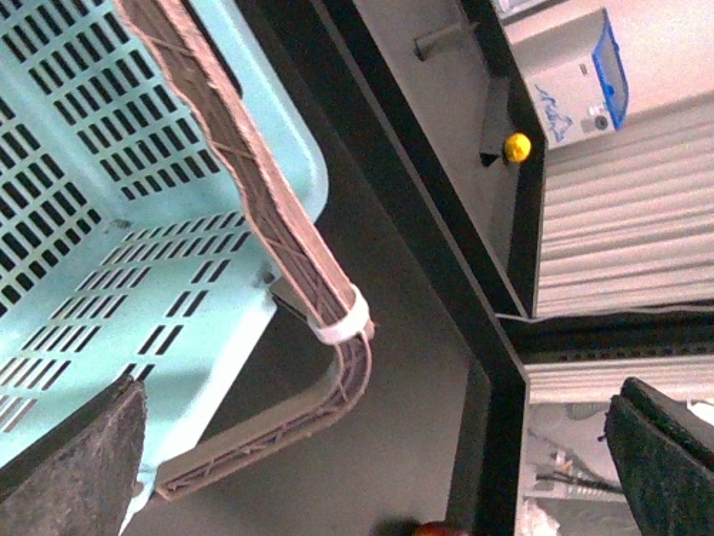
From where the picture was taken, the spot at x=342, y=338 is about 21.1 cm away.
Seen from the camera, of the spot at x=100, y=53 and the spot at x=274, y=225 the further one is the spot at x=100, y=53.
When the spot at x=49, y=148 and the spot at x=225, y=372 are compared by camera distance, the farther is the spot at x=49, y=148.
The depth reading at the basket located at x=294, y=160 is 40.2 cm.
